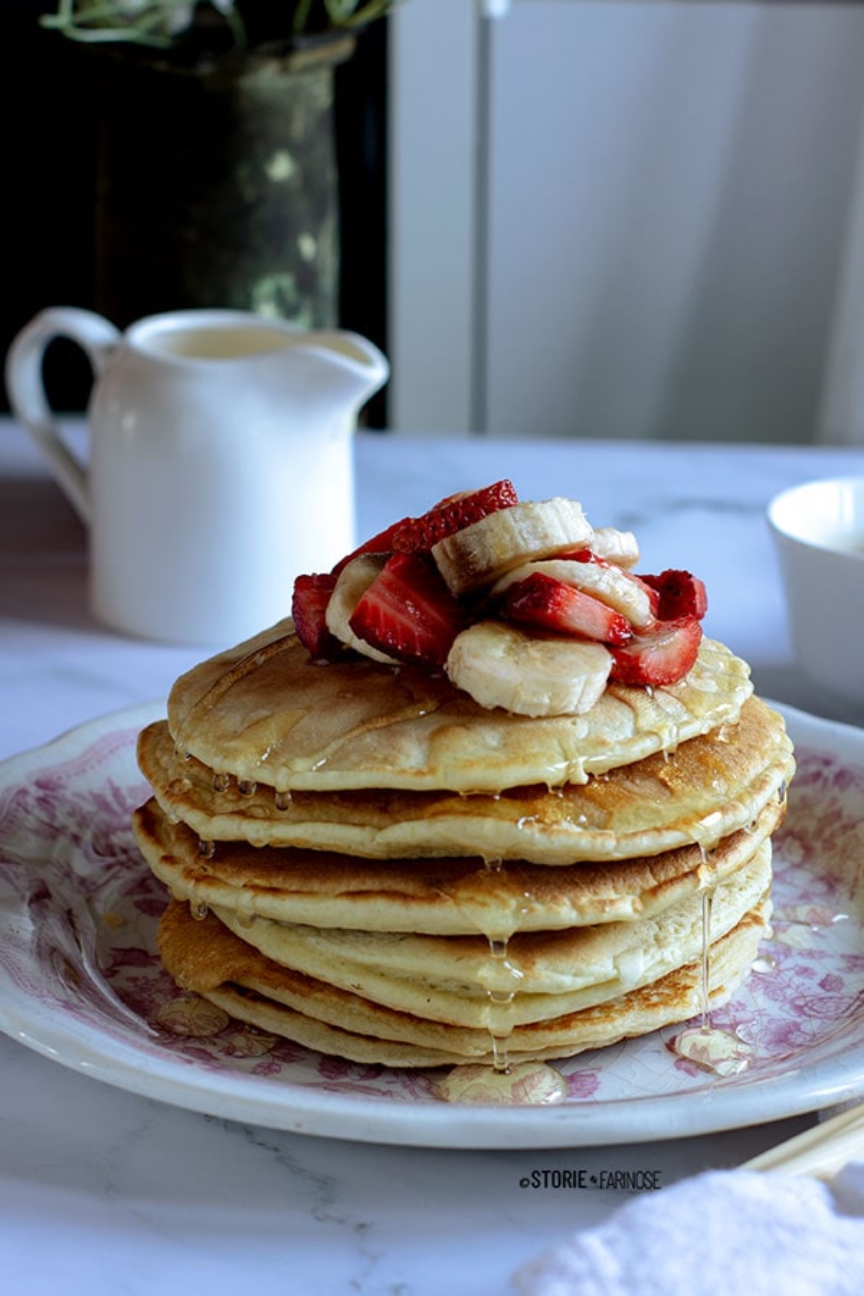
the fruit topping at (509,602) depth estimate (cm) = 49.2
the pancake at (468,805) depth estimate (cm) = 46.9
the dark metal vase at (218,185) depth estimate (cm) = 81.8
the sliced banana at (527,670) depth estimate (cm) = 47.7
